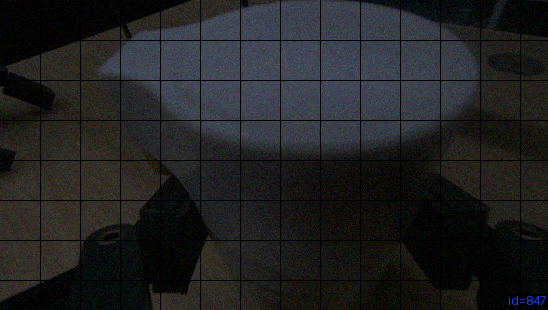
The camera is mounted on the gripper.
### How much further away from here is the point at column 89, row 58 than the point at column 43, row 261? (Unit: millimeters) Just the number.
200

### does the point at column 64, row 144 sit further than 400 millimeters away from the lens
no

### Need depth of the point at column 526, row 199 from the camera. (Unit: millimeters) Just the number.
165

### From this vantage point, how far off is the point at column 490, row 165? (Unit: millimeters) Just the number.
185

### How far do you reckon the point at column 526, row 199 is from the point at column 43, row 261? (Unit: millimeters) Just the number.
285

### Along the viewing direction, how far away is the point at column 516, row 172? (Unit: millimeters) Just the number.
178

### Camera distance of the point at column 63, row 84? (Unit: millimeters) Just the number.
316

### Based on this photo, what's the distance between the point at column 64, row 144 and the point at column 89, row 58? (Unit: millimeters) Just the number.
179

